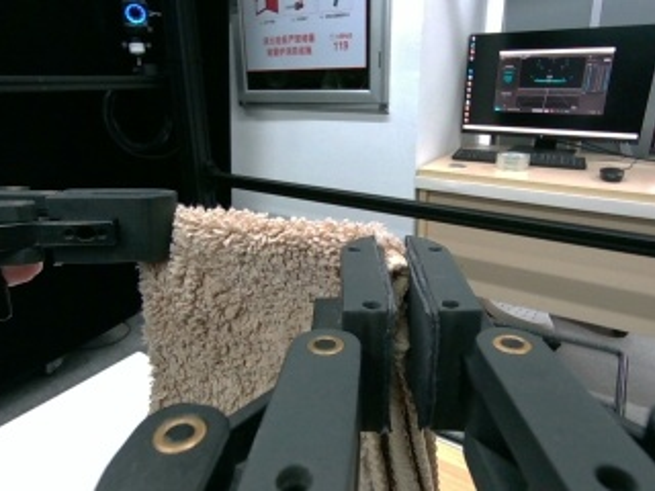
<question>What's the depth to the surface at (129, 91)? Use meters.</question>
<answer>1.47 m</answer>
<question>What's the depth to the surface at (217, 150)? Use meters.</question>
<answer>1.53 m</answer>
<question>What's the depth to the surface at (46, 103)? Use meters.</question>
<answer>1.28 m</answer>
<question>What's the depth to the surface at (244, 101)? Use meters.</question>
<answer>1.69 m</answer>
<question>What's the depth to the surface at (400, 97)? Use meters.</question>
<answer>1.37 m</answer>
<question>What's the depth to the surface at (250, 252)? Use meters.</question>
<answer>0.15 m</answer>
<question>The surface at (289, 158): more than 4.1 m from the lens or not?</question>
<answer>No</answer>
